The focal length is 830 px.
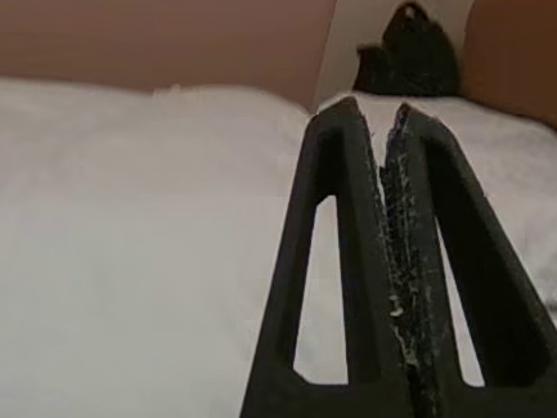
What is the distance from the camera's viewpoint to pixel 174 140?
3.545ft

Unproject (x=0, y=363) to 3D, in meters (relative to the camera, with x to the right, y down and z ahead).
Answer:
(-0.188, 0.104, 0.583)

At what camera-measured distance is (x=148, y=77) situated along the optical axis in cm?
285.7

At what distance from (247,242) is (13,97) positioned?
1.195 metres

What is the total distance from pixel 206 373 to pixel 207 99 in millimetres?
1317

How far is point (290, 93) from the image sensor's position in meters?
2.902

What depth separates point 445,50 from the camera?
92.67 inches

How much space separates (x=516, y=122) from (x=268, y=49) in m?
1.370

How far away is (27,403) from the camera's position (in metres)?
0.561

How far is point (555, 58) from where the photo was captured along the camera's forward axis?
5.280 ft

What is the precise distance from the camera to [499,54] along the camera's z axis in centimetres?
195.3

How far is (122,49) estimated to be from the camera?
282.7 cm

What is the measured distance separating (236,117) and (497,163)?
0.525 meters

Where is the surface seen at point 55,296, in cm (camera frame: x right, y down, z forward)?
(-16.2, 6.3, 62.7)

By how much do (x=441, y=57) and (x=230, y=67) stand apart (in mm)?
825

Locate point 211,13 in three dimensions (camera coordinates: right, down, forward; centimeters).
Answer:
(-22.2, -66.9, 282.2)

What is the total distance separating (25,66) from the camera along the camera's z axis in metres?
2.814
